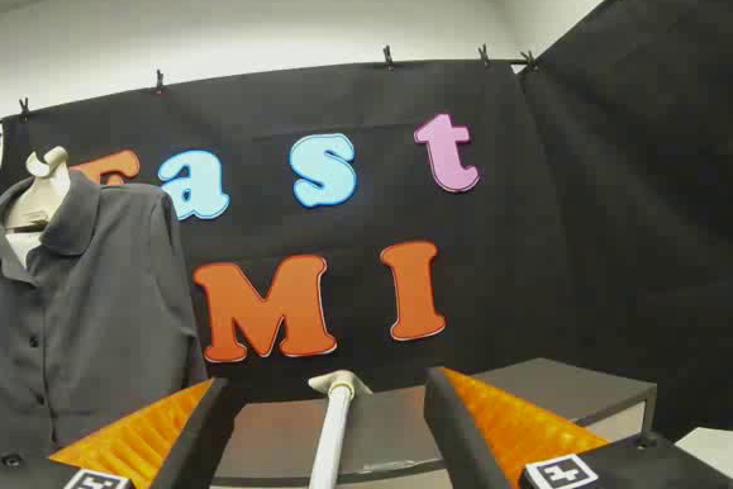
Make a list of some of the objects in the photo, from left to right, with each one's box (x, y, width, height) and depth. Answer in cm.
black curtain: [3, 61, 584, 341], 120.7 cm
orange letter: [71, 149, 70, 36], 124.3 cm
light blue letter: [157, 149, 72, 71], 123.7 cm
orange letter: [194, 255, 143, 107], 114.9 cm
light blue letter: [290, 133, 67, 75], 128.0 cm
orange letter: [380, 241, 66, 100], 121.5 cm
pink letter: [414, 113, 65, 78], 134.2 cm

